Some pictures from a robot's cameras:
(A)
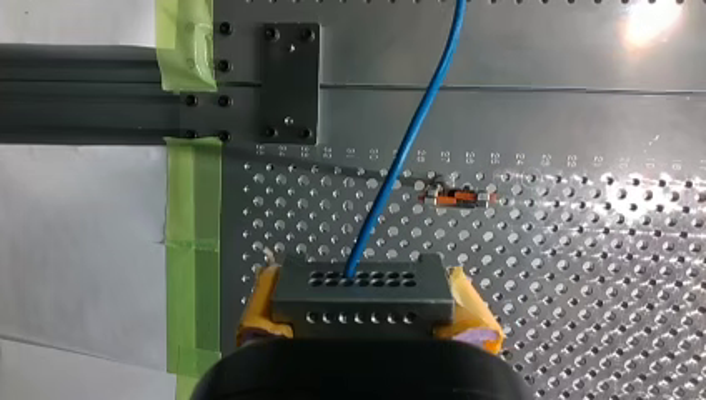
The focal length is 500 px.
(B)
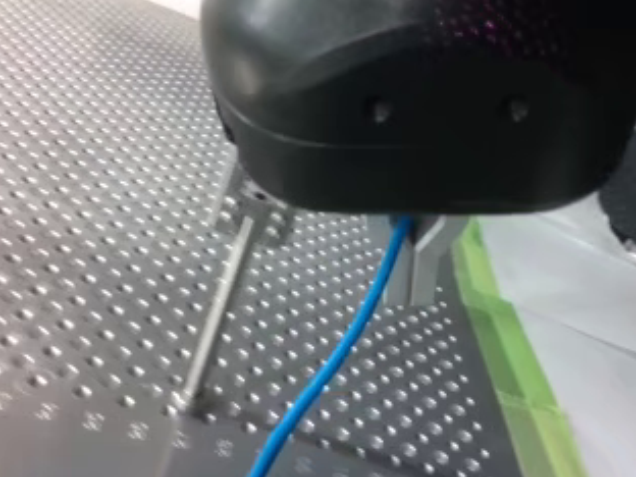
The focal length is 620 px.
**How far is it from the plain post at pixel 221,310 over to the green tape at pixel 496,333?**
around 263 mm

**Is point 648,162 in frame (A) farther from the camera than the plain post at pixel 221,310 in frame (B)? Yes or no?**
yes

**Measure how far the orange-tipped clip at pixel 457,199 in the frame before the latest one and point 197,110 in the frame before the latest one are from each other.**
around 271 mm

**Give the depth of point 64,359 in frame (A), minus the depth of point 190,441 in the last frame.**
189 mm

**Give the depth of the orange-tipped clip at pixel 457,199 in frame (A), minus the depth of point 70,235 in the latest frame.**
-121 mm

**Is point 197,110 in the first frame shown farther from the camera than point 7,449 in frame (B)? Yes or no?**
yes

